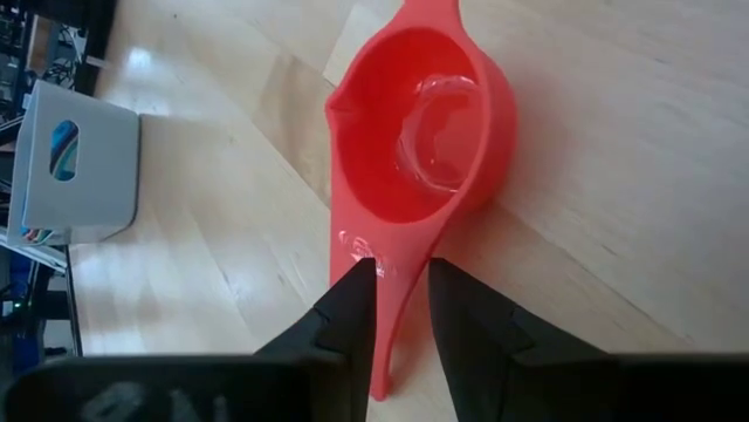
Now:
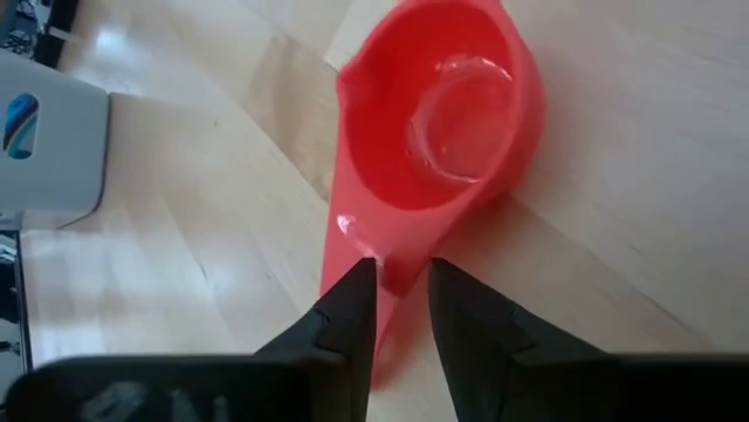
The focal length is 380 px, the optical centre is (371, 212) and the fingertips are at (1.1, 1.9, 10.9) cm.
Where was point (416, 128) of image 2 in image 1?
[404, 144]
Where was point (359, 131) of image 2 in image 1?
[351, 152]
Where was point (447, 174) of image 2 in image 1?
[435, 185]
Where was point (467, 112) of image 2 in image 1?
[450, 126]
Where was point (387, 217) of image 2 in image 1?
[381, 230]
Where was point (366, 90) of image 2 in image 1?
[354, 114]
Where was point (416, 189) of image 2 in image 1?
[406, 201]
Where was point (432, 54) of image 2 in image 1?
[411, 76]
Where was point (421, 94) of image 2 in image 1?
[407, 112]
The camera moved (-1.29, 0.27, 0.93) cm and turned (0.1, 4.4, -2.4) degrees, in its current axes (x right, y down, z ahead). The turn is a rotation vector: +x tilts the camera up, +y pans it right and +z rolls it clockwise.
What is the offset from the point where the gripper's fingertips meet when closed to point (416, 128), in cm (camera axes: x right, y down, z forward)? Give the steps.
Match in image 1: (404, 144)
Lens distortion: small
Without the rotation = (404, 144) rotated by (-0.1, -4.4, 2.4) degrees = (378, 146)
Disparity in x = 378 - 416 = -38 px
Pixels from centre = 378 - 371 = 7 px
Depth = (focal length * move right - pixels from centre * move ahead) / disparity = (380 * (-1.29) - 7 * 0.93) / (-38) = (-490.2 - 6.51) / (-38) = -496.71 / (-38) = 13.1 cm
Right of the camera = (x - centre x) * depth / focal length = (416 - 371) * 13.1 / 380 = 1.6 cm
Down from the camera = (y - centre y) * depth / focal length = (128 - 212) * 13.1 / 380 = -2.9 cm
From the fingertips = (right, down, depth) - fingertips = (1.6, -2.9, 13.1) - (1.1, 1.9, 10.9) = (0.5, -4.8, 2.2) cm
Between the fingers? no
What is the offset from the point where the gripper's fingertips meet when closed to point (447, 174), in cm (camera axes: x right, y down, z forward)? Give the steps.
Match in image 1: (435, 185)
Lens distortion: small
Without the rotation = (435, 185) rotated by (-0.1, -4.4, 2.4) degrees = (406, 188)
Disparity in x = 406 - 447 = -41 px
Pixels from centre = 406 - 371 = 35 px
Depth = (focal length * move right - pixels from centre * move ahead) / disparity = (380 * (-1.29) - 35 * 0.93) / (-41) = (-490.2 - 32.55) / (-41) = -522.75 / (-41) = 12.8 cm
Right of the camera = (x - centre x) * depth / focal length = (447 - 371) * 12.8 / 380 = 2.6 cm
Down from the camera = (y - centre y) * depth / focal length = (174 - 212) * 12.8 / 380 = -1.3 cm
From the fingertips = (right, down, depth) - fingertips = (2.6, -1.3, 12.8) - (1.1, 1.9, 10.9) = (1.5, -3.2, 1.9) cm
Between the fingers? no
